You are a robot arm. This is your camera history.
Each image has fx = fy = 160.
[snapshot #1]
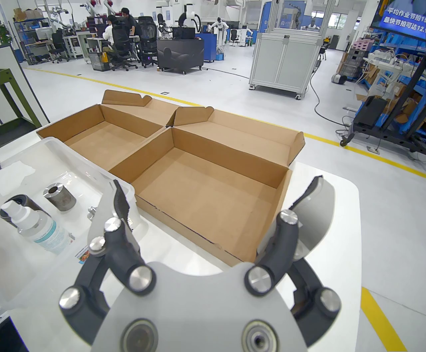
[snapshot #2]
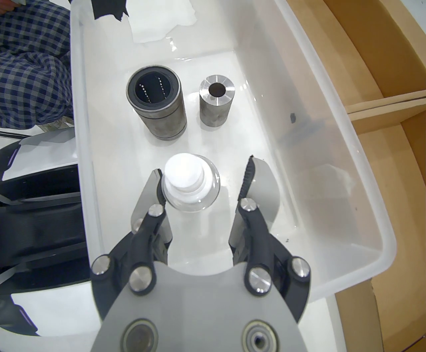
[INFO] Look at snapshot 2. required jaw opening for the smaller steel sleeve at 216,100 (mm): 36
